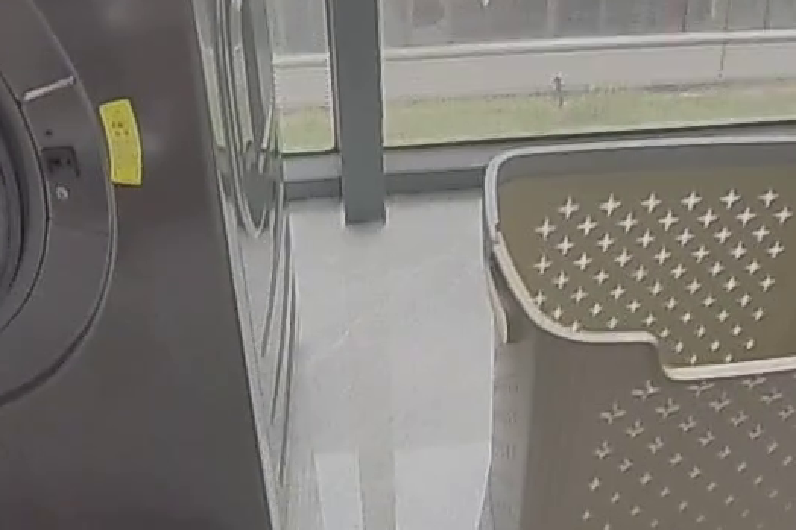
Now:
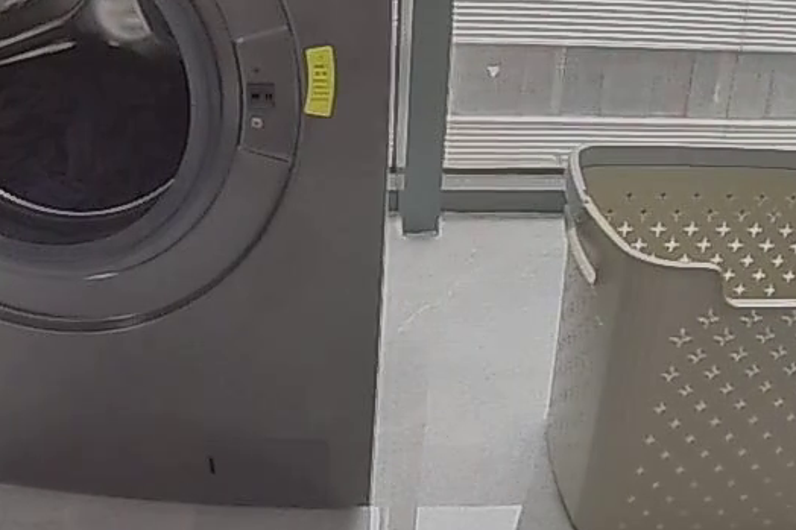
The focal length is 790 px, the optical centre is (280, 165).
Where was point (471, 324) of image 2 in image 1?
[413, 336]
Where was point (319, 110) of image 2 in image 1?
[127, 174]
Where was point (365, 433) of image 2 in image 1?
[261, 499]
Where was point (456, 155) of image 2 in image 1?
[404, 133]
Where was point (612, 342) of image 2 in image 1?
[533, 412]
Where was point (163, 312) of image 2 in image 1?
[9, 396]
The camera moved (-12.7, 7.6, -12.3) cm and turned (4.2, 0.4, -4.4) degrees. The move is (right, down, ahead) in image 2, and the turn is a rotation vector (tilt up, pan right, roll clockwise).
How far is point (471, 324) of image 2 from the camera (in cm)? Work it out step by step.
Same point in image 1: (413, 336)
Lens distortion: small
With the camera's turn undone = (413, 336) rotated by (-4.2, -0.4, 4.4) degrees = (394, 407)
Disparity in y = 407 - 324 = 83 px
Pixels from centre = 407 - 165 = 242 px
Depth = (focal length * move down - pixels from centre * move ahead) / disparity = (790 * 7.6 - 242 * (-12.3)) / 83 = (6004 - (-2976.6)) / 83 = 8980.6 / 83 = 108.2 cm
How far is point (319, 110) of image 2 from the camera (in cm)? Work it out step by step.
Same point in image 1: (127, 174)
Lens distortion: small
With the camera's turn undone = (127, 174) rotated by (-4.2, -0.4, 4.4) degrees = (118, 220)
Disparity in x = 118 - 319 = -201 px
Pixels from centre = 118 - 280 = -162 px
Depth = (focal length * move right - pixels from centre * move ahead) / disparity = (790 * (-12.7) - (-162) * (-12.3)) / (-201) = (-10033 - 1992.6) / (-201) = -12025.6 / (-201) = 59.8 cm
